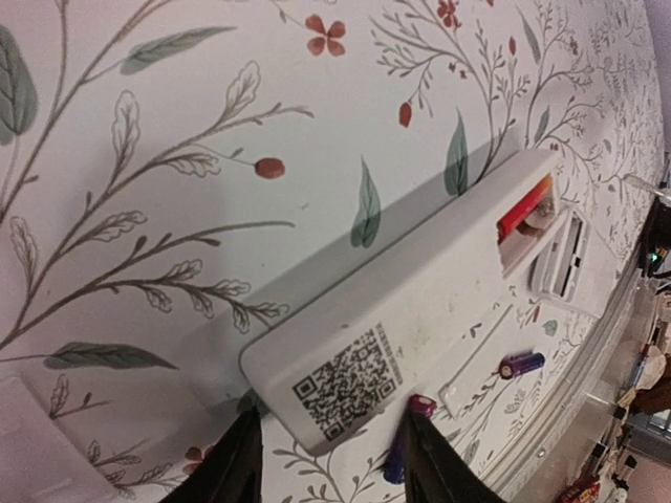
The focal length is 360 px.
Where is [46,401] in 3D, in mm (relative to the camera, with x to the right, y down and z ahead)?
(-75, 41, 67)

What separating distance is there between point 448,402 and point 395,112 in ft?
0.425

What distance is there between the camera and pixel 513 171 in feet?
0.411

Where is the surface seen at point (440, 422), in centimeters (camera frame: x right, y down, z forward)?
(5.3, 8.5, 15.4)

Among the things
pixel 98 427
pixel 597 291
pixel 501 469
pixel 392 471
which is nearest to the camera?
pixel 98 427

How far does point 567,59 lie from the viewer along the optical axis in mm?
167

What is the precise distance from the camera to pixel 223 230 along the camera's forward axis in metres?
0.086

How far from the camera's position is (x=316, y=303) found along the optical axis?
0.324 feet

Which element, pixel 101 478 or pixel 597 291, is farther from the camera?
pixel 597 291

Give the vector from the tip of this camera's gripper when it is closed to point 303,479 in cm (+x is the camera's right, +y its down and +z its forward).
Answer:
(-1.1, 3.6, 2.2)

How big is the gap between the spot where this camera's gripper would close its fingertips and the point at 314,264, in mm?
48

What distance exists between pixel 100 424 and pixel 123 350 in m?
0.025

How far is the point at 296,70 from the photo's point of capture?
0.287 ft

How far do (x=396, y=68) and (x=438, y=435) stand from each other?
10.7 cm

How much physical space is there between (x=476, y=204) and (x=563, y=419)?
0.971 feet

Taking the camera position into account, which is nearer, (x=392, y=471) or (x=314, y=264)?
(x=314, y=264)

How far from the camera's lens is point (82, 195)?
2.62 inches

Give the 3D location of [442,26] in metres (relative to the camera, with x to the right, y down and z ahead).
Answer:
(0.041, -0.081, 0.111)

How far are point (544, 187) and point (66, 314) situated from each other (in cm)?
16.6

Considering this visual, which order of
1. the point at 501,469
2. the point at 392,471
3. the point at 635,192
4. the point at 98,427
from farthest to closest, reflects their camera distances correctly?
the point at 635,192
the point at 501,469
the point at 392,471
the point at 98,427

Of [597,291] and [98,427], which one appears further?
[597,291]

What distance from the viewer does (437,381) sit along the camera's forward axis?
0.144 metres

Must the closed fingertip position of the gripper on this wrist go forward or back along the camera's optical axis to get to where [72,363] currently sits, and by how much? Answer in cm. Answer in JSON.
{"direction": "back", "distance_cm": 2.4}

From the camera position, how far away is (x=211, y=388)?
91mm

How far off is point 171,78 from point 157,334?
0.063 meters

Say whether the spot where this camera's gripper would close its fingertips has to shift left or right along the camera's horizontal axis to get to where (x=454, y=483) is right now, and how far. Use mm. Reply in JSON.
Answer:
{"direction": "right", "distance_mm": 24}

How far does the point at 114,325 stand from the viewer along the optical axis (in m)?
0.075
